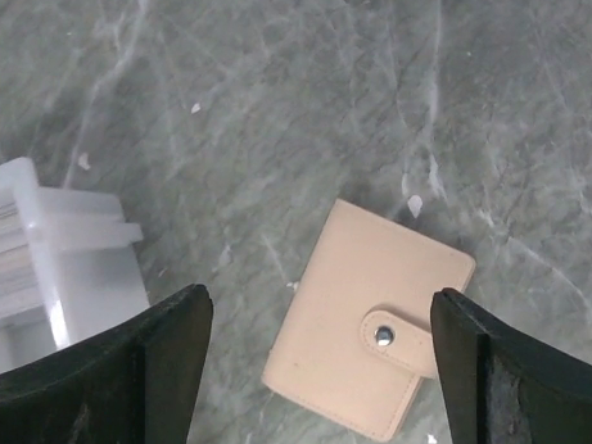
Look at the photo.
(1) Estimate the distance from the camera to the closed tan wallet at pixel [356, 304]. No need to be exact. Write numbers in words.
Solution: two hundred forty-nine millimetres
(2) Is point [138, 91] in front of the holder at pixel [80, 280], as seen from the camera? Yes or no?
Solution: no
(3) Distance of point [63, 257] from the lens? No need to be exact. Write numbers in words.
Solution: two hundred twenty-seven millimetres
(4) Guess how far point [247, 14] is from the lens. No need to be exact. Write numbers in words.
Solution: two hundred eighty-three millimetres
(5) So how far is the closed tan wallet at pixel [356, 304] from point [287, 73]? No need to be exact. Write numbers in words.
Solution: one hundred twenty-nine millimetres
